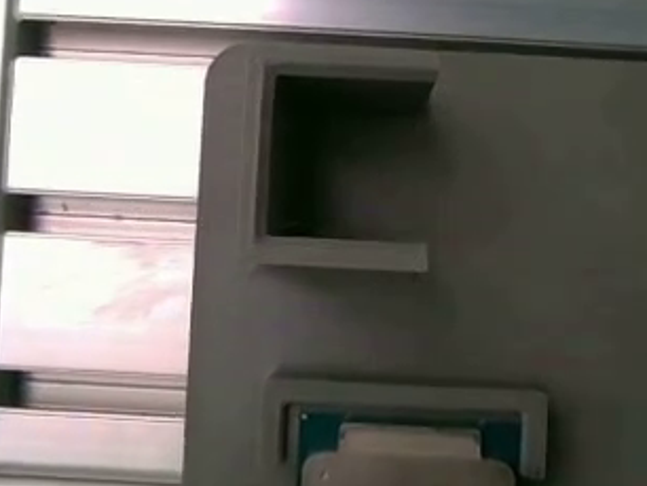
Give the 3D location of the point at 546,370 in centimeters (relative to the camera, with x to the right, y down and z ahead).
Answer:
(4.8, 2.8, 18.1)

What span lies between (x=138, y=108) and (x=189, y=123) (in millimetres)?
12

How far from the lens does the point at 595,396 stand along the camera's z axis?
0.18 metres

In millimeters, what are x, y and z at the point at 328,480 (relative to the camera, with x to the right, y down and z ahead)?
(1, 47, 169)

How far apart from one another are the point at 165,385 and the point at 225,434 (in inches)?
0.75

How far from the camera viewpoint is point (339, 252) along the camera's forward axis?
0.472ft

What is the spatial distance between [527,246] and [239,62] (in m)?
0.07

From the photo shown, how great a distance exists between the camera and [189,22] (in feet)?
0.63

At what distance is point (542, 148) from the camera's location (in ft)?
0.59

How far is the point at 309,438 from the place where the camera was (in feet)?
0.56

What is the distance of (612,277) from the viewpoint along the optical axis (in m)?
0.18

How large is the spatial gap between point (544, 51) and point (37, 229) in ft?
0.41

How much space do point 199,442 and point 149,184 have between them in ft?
0.19

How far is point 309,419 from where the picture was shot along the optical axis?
17.2cm

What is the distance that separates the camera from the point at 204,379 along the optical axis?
183 mm

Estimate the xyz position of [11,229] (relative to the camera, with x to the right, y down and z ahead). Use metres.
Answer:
(-0.072, -0.003, 0.196)

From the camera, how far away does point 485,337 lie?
7.15 inches

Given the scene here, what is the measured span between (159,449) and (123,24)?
0.319 feet
